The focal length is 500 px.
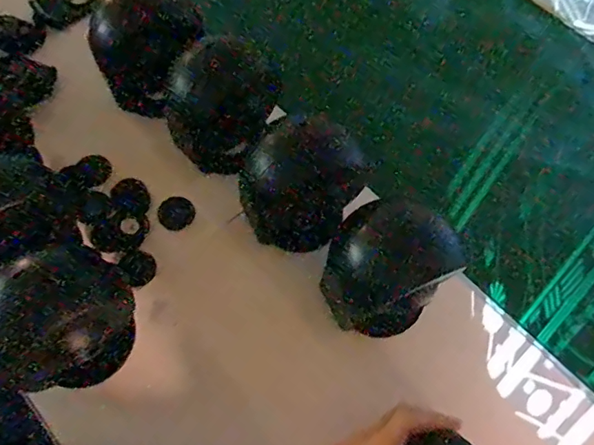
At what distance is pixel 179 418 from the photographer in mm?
526

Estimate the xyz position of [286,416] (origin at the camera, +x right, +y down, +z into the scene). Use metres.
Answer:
(-0.012, 0.212, 0.543)

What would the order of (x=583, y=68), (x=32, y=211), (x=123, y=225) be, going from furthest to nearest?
(x=583, y=68), (x=123, y=225), (x=32, y=211)

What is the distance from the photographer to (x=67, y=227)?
0.493 metres

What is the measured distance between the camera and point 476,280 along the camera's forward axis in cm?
52.3

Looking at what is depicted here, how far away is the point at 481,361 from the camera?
484 mm

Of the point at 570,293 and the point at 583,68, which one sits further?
the point at 583,68

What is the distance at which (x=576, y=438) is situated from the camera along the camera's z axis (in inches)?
17.83

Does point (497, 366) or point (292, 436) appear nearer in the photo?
point (497, 366)

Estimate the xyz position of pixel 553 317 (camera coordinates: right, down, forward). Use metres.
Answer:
(0.262, 0.097, 0.508)

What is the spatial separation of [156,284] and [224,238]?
0.278 ft

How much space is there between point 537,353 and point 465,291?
0.087m

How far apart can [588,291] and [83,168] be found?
552mm

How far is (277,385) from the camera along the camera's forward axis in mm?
549

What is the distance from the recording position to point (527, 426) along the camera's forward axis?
18.04 inches

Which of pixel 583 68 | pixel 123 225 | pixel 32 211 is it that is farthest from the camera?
pixel 583 68

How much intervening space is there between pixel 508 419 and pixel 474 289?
124 millimetres

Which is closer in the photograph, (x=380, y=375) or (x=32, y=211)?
(x=32, y=211)

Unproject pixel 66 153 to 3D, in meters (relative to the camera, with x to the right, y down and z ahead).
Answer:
(-0.261, -0.078, 0.564)

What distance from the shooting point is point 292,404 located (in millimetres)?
546

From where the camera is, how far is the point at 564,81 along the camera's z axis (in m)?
0.744

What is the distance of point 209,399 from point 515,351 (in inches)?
12.48

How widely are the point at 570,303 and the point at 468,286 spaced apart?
0.354ft
